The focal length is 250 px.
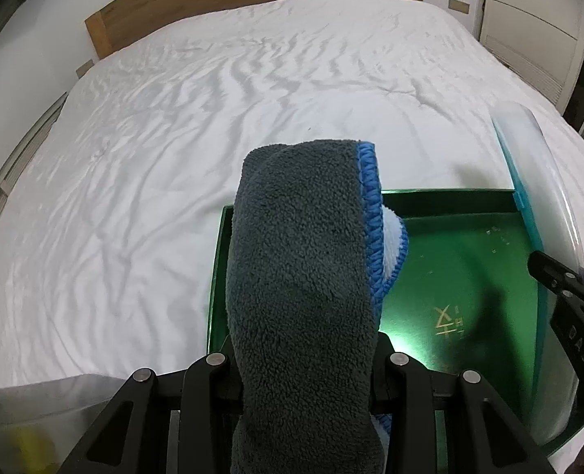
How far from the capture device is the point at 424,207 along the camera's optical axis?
16.6cm

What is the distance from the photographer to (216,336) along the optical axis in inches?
5.24

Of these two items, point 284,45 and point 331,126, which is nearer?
point 331,126

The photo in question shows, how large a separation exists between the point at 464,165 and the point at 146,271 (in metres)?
0.303

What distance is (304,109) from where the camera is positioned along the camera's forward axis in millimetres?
270

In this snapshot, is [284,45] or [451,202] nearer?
[451,202]

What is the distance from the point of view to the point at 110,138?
0.348m

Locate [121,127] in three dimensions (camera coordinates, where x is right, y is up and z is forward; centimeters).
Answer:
(-32.3, 21.0, 36.0)

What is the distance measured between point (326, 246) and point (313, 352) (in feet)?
0.101

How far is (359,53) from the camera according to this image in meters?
0.386

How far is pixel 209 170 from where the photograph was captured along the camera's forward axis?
0.225 meters

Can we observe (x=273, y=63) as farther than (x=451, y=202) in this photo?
Yes

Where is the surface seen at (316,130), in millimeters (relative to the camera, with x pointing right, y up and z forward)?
(24, 109, 241)

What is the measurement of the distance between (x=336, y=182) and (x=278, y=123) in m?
0.212

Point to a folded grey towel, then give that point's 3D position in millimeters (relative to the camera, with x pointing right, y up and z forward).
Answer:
(304, 283), at (4, -13, 70)

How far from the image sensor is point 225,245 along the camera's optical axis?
0.543 feet

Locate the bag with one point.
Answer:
(545,234)

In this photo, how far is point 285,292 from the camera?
0.070m

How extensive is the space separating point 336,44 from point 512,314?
1.877 ft
